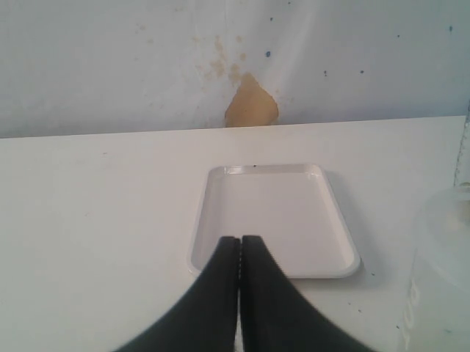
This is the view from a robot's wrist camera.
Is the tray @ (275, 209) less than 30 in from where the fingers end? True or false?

True

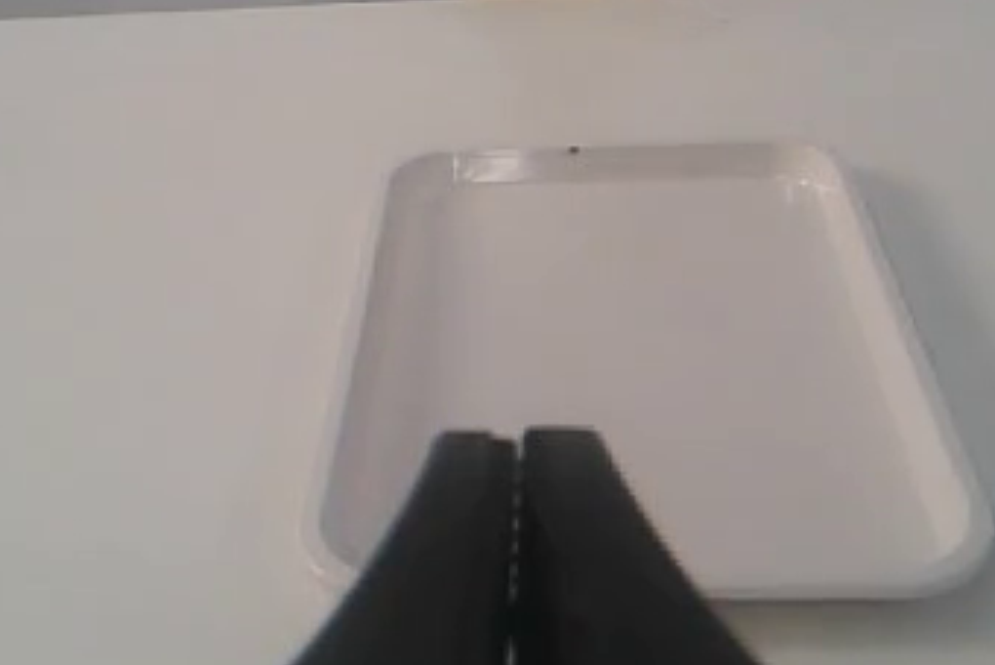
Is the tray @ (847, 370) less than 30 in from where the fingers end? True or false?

True

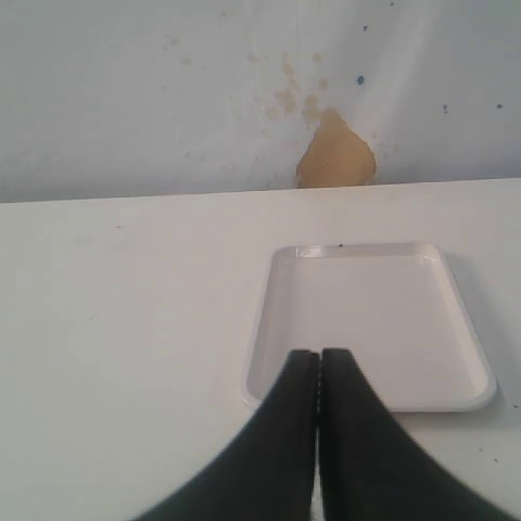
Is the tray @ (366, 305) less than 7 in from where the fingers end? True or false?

False

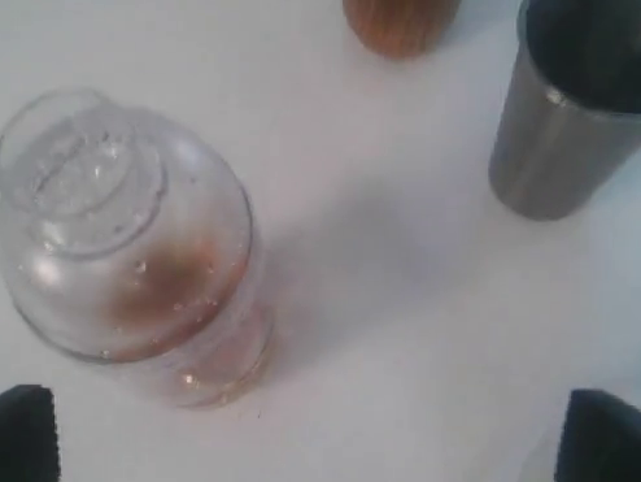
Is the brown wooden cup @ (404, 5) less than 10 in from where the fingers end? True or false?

False

